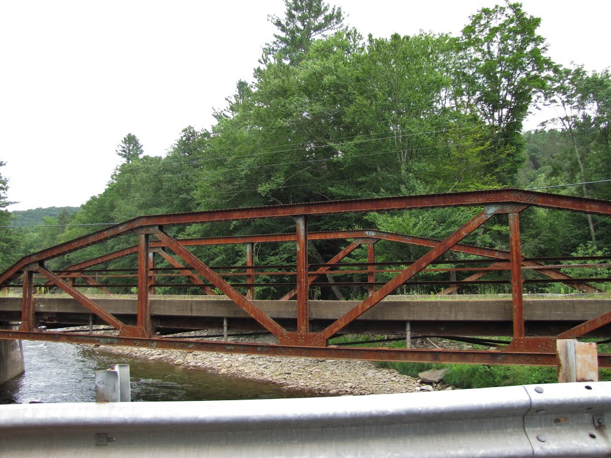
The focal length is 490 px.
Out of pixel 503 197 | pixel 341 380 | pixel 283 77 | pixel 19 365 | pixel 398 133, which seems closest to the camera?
pixel 503 197

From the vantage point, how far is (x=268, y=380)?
59.4 feet

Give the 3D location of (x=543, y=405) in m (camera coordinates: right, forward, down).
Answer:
(1.38, 2.86, 1.02)

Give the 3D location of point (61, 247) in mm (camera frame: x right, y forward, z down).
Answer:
(-5163, 10391, 385)

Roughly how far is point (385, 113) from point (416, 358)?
73.0ft

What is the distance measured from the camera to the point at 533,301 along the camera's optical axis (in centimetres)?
798

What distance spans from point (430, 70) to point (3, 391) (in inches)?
1015

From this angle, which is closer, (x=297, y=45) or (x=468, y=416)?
(x=468, y=416)

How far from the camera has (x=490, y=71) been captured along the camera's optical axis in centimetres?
3384

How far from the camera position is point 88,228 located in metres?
77.9

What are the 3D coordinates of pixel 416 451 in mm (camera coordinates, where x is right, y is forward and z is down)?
(622, 2764, 1253)

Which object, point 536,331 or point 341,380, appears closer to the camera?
point 536,331

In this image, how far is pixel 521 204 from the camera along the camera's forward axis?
23.6 ft

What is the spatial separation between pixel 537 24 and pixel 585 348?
35.2 meters

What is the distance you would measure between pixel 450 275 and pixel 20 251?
50.7 meters

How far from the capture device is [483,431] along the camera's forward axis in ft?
9.34

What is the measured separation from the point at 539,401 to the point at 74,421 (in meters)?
2.68

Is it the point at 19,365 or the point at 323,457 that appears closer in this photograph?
the point at 323,457

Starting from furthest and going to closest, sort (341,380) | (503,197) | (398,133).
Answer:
1. (398,133)
2. (341,380)
3. (503,197)

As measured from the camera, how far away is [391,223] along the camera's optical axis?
78.3ft

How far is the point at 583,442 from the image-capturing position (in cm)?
289

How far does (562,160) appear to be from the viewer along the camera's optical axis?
36312mm

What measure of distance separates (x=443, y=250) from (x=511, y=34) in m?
31.7
